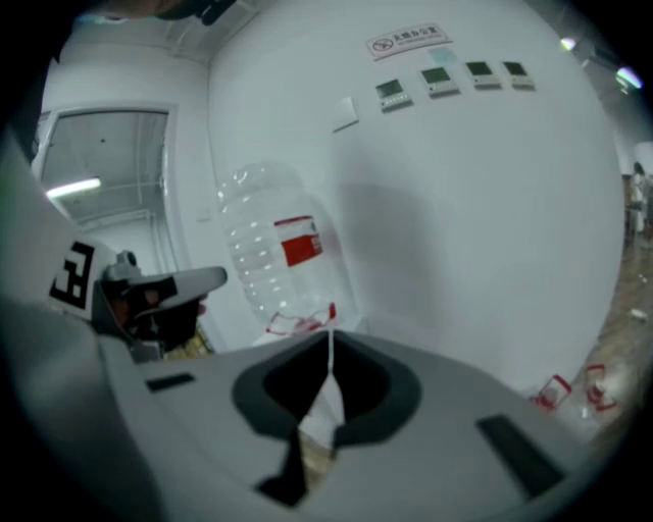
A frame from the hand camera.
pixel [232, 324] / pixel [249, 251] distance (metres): 0.913
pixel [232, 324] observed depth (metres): 0.924
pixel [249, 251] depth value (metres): 0.320
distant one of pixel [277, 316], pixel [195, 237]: pixel [195, 237]
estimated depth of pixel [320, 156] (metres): 0.422
